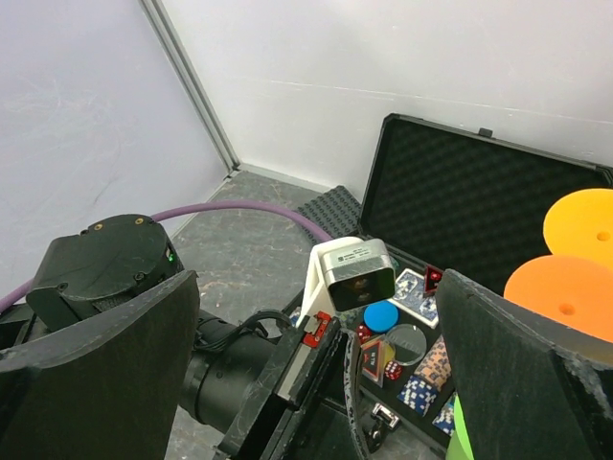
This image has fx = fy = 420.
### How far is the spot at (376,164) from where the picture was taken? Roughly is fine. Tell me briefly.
Measured from the camera, the spot at (376,164) is 68 centimetres away.

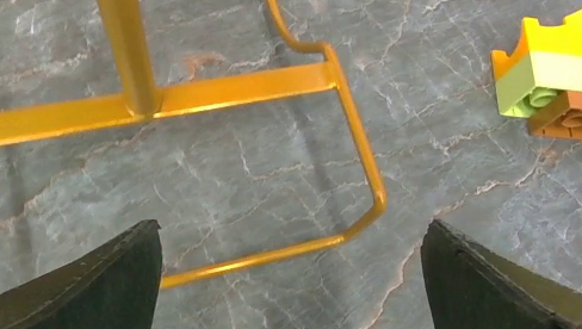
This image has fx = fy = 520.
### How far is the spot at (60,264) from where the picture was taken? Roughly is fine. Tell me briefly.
Measured from the camera, the spot at (60,264) is 20 centimetres away.

